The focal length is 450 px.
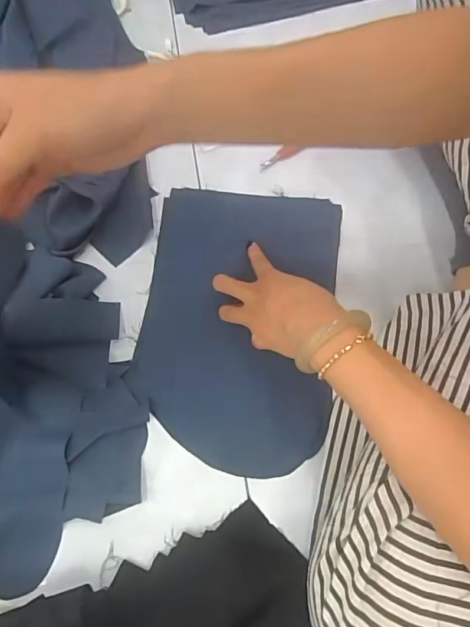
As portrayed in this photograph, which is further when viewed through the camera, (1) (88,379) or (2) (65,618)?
(1) (88,379)

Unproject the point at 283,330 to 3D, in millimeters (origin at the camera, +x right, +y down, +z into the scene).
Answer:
(41, 14, 378)

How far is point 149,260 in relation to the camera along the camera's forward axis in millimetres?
503

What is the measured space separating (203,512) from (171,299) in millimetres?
216

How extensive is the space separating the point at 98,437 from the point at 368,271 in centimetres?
33.8

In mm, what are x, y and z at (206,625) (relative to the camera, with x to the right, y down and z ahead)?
(-23, 257, 373)

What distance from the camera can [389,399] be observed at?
1.008ft

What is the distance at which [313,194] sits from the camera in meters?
0.526

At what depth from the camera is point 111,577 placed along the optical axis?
16.01 inches

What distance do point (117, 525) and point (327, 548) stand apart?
197 mm

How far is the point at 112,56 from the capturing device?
0.564 metres

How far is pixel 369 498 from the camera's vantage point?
1.088 feet

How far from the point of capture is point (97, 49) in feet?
1.850

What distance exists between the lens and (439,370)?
0.375 metres

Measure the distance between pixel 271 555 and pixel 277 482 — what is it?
0.063m

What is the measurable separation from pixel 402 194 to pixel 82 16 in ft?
1.495

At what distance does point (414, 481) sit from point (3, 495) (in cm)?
35.3

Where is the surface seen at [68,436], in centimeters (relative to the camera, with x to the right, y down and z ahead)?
(-15.6, 11.7, 43.2)

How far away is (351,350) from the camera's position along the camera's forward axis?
1.087 ft
